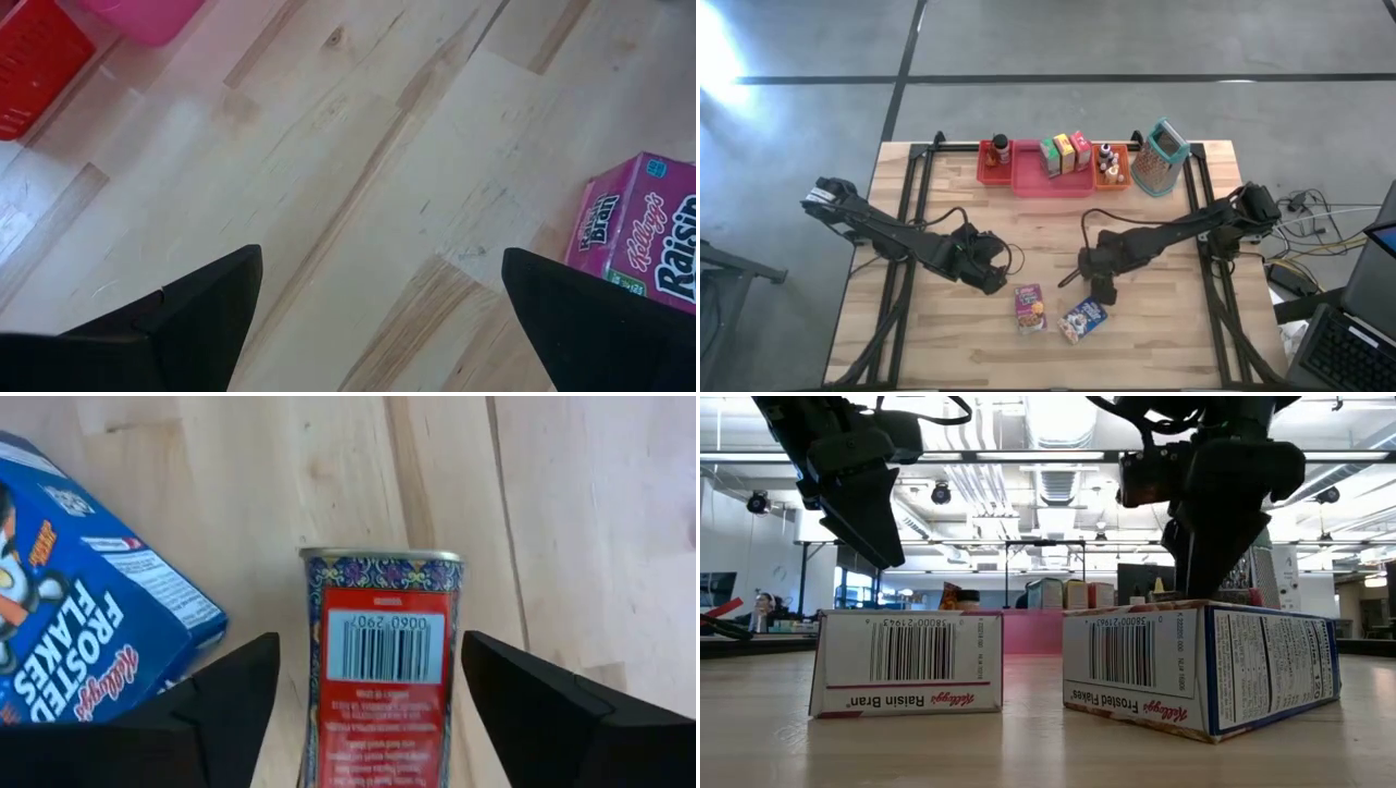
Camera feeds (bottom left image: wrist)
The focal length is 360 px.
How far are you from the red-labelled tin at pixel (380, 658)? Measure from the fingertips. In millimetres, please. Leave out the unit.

17

